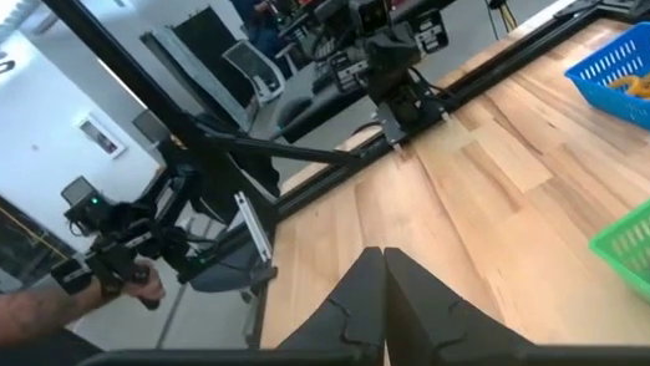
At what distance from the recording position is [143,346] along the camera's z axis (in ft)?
9.533

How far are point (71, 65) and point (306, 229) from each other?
522.8cm

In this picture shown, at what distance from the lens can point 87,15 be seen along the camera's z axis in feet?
2.230

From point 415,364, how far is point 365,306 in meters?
0.016

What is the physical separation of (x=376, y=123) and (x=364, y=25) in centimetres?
36.4

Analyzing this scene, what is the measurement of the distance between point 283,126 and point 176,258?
470 millimetres

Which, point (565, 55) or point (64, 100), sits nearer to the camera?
point (565, 55)

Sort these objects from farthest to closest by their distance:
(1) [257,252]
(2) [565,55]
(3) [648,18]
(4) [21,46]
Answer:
(4) [21,46]
(1) [257,252]
(2) [565,55]
(3) [648,18]

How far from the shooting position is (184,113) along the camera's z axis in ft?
2.506

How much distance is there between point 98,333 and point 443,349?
14.118 ft

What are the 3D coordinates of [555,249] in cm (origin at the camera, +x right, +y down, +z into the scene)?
(24.1, 7.0, 40.5)

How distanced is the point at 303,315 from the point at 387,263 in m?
0.526

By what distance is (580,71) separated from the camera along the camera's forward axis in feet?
1.723

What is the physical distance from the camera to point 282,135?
1.181 metres

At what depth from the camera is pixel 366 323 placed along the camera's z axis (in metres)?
0.064

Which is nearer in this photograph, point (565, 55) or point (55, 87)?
point (565, 55)

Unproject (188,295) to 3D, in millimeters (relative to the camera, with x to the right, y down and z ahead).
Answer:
(-1042, 868, 3119)

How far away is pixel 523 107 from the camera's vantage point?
0.631 meters

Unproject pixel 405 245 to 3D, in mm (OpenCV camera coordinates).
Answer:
(114, 89, 561)

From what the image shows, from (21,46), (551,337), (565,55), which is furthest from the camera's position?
(21,46)

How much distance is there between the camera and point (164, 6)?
5129mm

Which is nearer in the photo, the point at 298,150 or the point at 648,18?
the point at 648,18

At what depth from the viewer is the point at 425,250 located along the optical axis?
52.8cm
